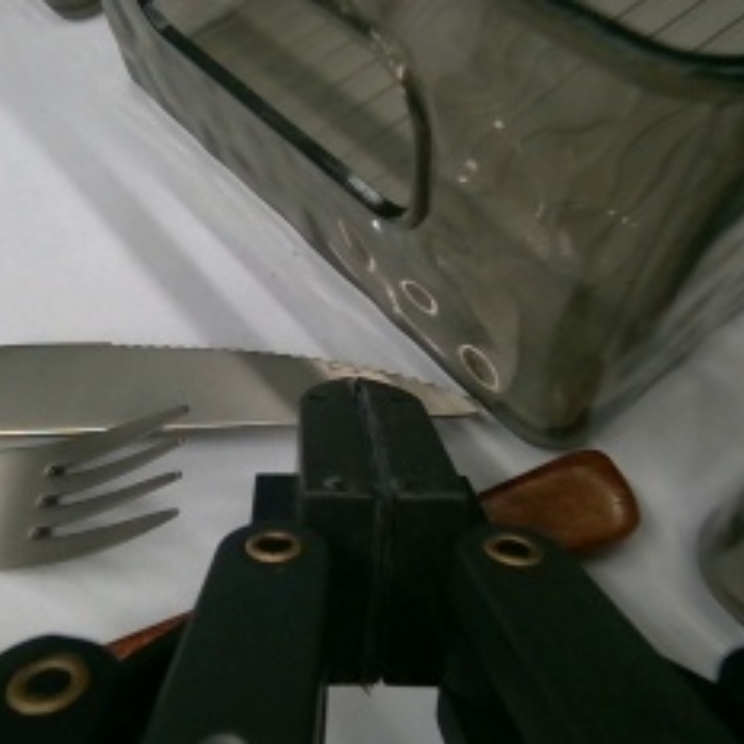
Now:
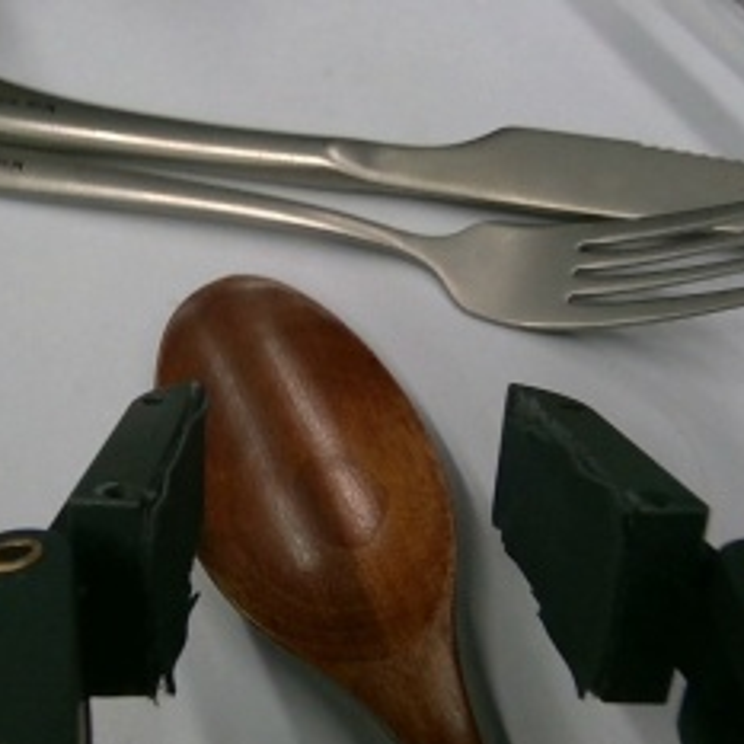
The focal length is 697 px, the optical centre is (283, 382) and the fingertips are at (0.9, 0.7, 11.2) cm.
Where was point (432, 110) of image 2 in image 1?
out of view
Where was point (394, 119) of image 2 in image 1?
out of view
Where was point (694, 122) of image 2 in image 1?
[180, 302]
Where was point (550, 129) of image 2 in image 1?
[33, 342]
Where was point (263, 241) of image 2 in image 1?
out of view
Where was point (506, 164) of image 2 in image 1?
out of view
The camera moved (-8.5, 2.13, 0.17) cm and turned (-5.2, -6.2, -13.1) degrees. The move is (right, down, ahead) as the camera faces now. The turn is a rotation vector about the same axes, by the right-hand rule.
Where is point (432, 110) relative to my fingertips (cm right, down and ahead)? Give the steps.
In image 1: out of view, so can't triangulate
Depth by eye ≈ 15.4 cm
Right of the camera = (x − centre x) × depth / focal length = (432 − 283) × 15.4 / 697 = 3.3 cm
Down from the camera = (y − centre y) × depth / focal length = (110 − 382) × 15.4 / 697 = -6.0 cm
From the fingertips = (right, down, depth) − fingertips = (3.3, -6.0, 15.4) − (0.9, 0.7, 11.2) = (2.4, -6.7, 4.2) cm
Between the fingers? no
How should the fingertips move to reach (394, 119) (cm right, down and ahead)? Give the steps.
In image 1: out of view, so can't triangulate
Depth by eye ≈ 15.4 cm
Right of the camera = (x − centre x) × depth / focal length = (394 − 283) × 15.4 / 697 = 2.5 cm
Down from the camera = (y − centre y) × depth / focal length = (119 − 382) × 15.4 / 697 = -5.8 cm
From the fingertips = (right, down, depth) − fingertips = (2.5, -5.8, 15.4) − (0.9, 0.7, 11.2) = (1.6, -6.5, 4.2) cm
Between the fingers? no
